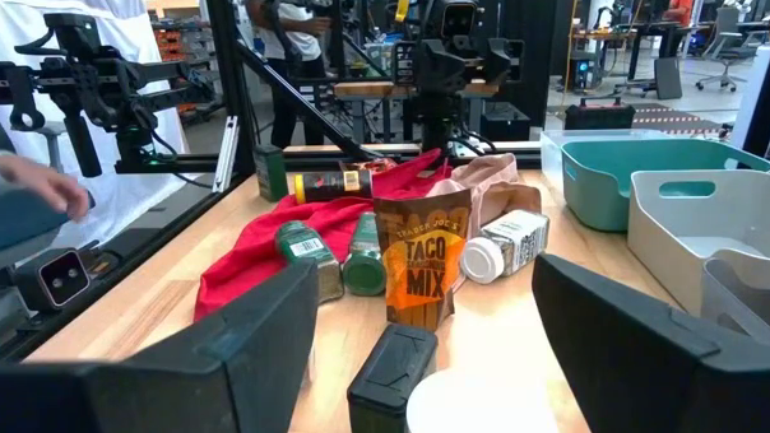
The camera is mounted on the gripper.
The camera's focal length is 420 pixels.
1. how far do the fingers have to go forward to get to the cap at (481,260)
0.263 m
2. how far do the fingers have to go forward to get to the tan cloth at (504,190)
0.381 m
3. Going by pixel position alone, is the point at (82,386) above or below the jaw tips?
below
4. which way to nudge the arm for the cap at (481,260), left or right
right
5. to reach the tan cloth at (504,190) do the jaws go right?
yes
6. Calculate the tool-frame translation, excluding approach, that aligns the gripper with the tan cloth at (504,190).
0.133 m right, 0.100 m down
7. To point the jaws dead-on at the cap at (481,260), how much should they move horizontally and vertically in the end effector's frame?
0.083 m right, 0.133 m down
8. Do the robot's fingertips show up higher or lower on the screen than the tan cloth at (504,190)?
lower
